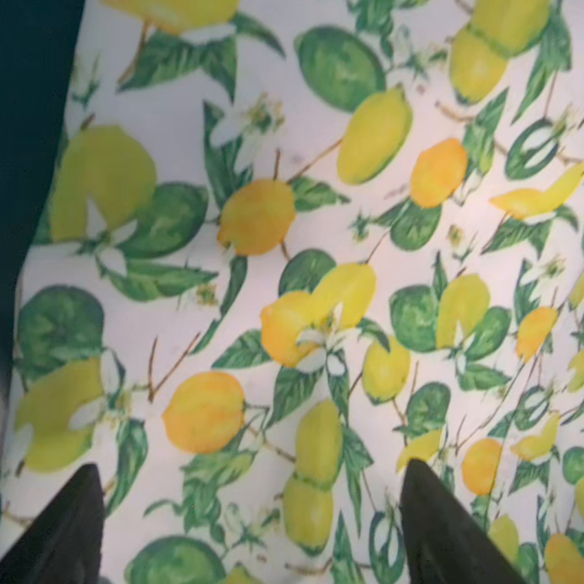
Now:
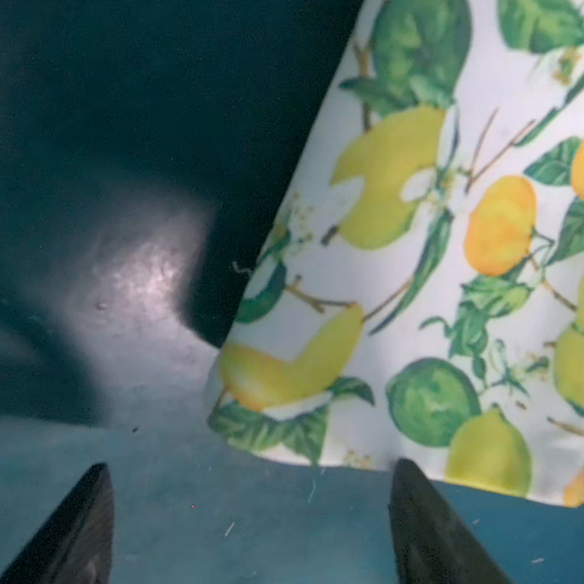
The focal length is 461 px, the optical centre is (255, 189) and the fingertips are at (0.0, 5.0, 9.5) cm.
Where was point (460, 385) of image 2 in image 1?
[202, 554]
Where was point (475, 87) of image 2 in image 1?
[124, 332]
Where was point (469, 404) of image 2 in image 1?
[213, 569]
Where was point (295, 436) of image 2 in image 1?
out of view
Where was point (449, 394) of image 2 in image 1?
[192, 565]
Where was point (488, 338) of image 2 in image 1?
[221, 505]
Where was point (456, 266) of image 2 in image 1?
[167, 455]
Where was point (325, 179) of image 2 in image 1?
[12, 430]
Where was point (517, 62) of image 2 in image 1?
[158, 305]
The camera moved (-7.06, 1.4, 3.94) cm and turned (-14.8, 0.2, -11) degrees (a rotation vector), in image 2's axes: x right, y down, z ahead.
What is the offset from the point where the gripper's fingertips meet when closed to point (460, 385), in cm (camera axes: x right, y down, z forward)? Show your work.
Match in image 1: (202, 554)
Lens distortion: small
Corrected for the turn = (202, 554) rotated by (14.8, -0.2, 11) degrees = (159, 377)
Disparity in x = 159 - 460 = -301 px
Pixels from centre = 159 - 255 = -96 px
Depth = (focal length * move right - pixels from centre * move ahead) / disparity = (461 * (-7.06) - (-96) * 3.94) / (-301) = (-3254.66 - (-378.24)) / (-301) = -2876.42 / (-301) = 9.6 cm
Right of the camera: about 4.2 cm
Down from the camera: about 3.8 cm
From the fingertips = (right, down, depth) - fingertips = (4.2, 3.8, 9.6) - (0.0, 5.0, 9.5) = (4.2, -1.2, 0.1) cm
Between the fingers? maybe
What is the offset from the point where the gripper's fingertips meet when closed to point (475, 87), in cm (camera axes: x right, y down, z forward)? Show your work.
Match in image 1: (124, 332)
Lens distortion: small
Corrected for the turn = (124, 332) rotated by (14.8, -0.2, 11) degrees = (114, 183)
Disparity in x = 114 - 475 = -361 px
Pixels from centre = 114 - 255 = -141 px
Depth = (focal length * move right - pixels from centre * move ahead) / disparity = (461 * (-7.06) - (-141) * 3.94) / (-361) = (-3254.66 - (-555.54)) / (-361) = -2699.12 / (-361) = 7.5 cm
Right of the camera = (x - centre x) * depth / focal length = (475 - 255) * 7.5 / 461 = 3.6 cm
Down from the camera = (y - centre y) * depth / focal length = (87 - 189) * 7.5 / 461 = -1.7 cm
From the fingertips = (right, down, depth) - fingertips = (3.6, -1.7, 7.5) - (0.0, 5.0, 9.5) = (3.6, -6.7, -2.0) cm
Between the fingers? no
